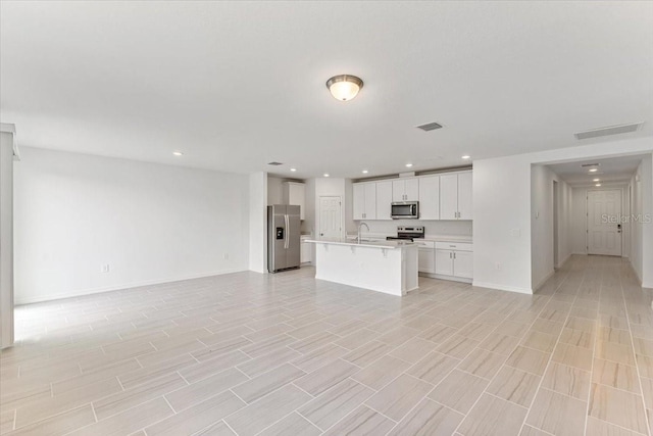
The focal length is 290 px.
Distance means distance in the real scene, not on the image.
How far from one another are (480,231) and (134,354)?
5704 millimetres

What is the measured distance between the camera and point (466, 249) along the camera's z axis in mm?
5887

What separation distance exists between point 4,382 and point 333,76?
145 inches

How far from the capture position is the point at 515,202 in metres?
5.12

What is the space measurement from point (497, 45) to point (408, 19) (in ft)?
2.25

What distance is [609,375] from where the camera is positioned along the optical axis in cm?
242

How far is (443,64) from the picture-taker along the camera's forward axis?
211 cm

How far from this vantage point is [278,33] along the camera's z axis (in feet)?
5.74

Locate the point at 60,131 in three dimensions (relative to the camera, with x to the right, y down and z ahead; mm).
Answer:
(-3485, -1137, 3742)

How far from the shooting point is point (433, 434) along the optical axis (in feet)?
5.82

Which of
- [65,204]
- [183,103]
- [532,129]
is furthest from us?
[65,204]

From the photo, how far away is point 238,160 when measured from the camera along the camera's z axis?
5629 millimetres

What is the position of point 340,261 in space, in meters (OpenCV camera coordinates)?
(0.29, 0.92, 5.96)

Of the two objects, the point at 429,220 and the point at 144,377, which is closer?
the point at 144,377

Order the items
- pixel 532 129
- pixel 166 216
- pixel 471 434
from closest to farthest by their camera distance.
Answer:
pixel 471 434 < pixel 532 129 < pixel 166 216

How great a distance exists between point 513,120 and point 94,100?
4467 mm

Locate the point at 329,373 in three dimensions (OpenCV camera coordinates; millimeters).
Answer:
(22, 1352, 2488)

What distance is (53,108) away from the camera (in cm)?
297

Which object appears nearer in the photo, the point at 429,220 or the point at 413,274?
the point at 413,274

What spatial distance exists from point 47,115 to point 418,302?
537 cm

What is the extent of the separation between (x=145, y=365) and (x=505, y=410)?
3007mm

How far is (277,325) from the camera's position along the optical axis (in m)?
3.60

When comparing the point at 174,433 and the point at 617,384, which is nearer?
the point at 174,433
